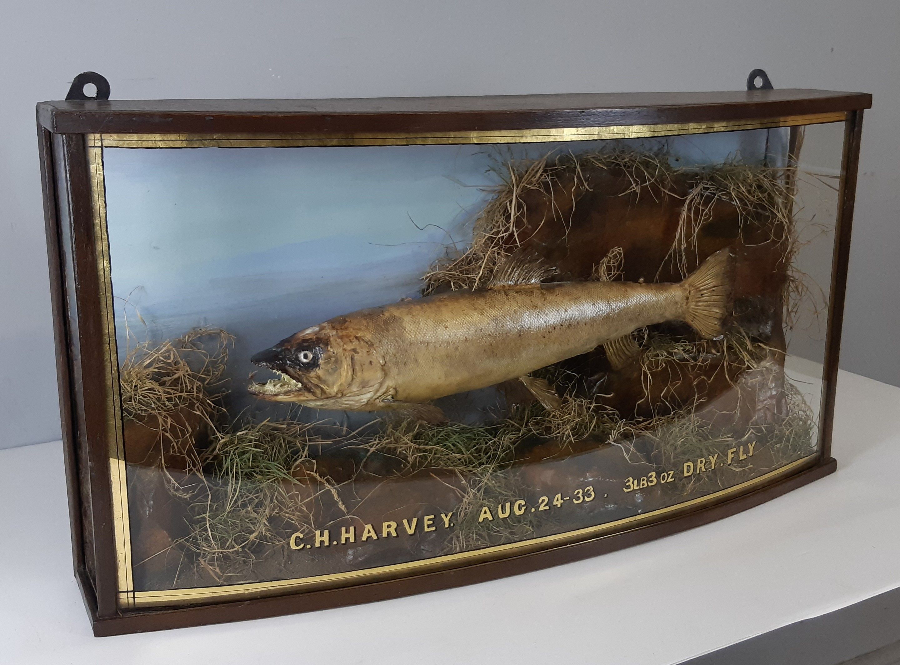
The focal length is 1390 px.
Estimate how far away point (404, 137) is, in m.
1.201
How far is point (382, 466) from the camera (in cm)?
126.1
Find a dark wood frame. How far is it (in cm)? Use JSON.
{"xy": [346, 122], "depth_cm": 117.5}
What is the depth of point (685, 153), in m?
1.323
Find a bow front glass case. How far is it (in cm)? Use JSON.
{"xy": [429, 336], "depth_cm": 124.5}
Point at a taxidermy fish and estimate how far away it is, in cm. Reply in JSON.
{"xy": [482, 338], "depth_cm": 126.5}
